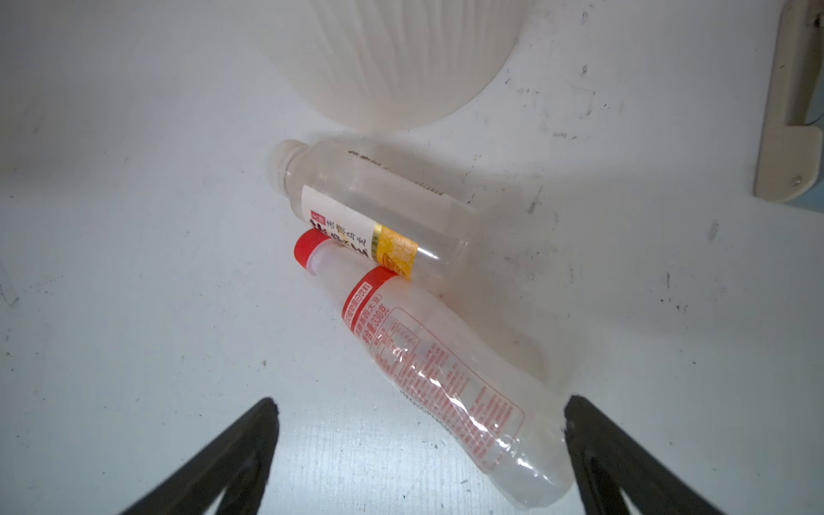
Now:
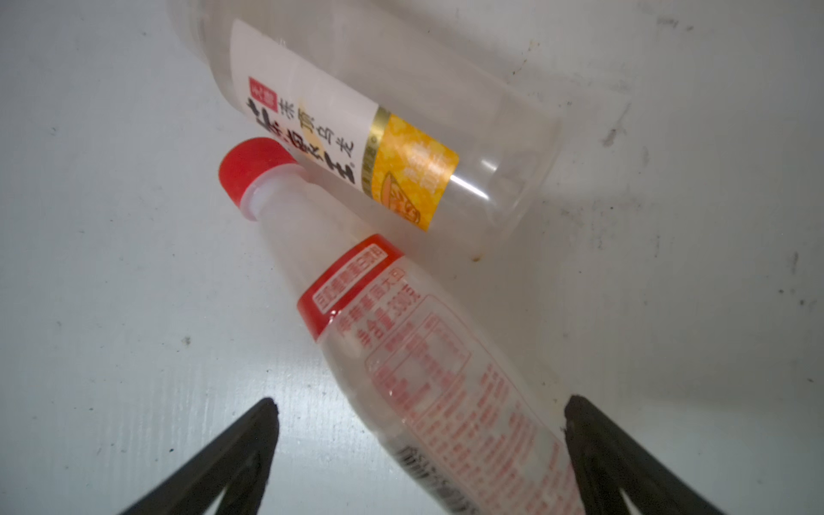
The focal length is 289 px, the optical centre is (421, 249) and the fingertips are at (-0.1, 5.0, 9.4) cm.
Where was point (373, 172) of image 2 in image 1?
[377, 253]
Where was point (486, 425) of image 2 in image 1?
[430, 380]
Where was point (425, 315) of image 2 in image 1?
[391, 321]
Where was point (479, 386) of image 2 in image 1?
[424, 358]
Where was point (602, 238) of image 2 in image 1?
[534, 273]
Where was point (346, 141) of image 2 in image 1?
[362, 239]
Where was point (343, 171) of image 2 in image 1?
[362, 252]
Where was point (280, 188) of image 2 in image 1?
[326, 253]
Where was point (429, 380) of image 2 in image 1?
[396, 357]
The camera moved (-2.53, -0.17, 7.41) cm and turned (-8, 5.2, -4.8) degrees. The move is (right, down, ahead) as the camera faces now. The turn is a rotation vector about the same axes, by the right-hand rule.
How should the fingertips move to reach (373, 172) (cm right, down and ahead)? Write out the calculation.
Same point in image 1: (377, 253)
Lens distortion: small, but non-square pixels can throw off triangulation
Estimated depth ≈ 9.7 cm
Right of the camera ≈ -1.6 cm
Down from the camera ≈ -2.4 cm
Offset = (right, down, depth) − fingertips = (-1.6, -2.4, 9.7) − (-0.1, 5.0, 9.4) = (-1.5, -7.4, 0.3) cm
Would closing now pinch that exact spot? no
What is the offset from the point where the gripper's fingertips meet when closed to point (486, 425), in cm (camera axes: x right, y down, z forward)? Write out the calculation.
Same point in image 1: (430, 380)
Lens distortion: small
Corrected for the turn = (430, 380) rotated by (8, -5.2, 4.8) degrees = (395, 333)
Parallax in y = 333 − 425 = -92 px
Pixels from centre = 333 − 249 = 84 px
Depth = (focal length × move down − pixels from centre × move ahead) / parallax = (289 × (-0.17) − 84 × 7.41) / (-92) = (-49.13 − 622.44) / (-92) = -671.57 / (-92) = 7.3 cm
Right of the camera ≈ 1.6 cm
Down from the camera ≈ 4.2 cm
Offset = (right, down, depth) − fingertips = (1.6, 4.2, 7.3) − (-0.1, 5.0, 9.4) = (1.7, -0.8, -2.1) cm
Would closing now pinch that exact spot? maybe
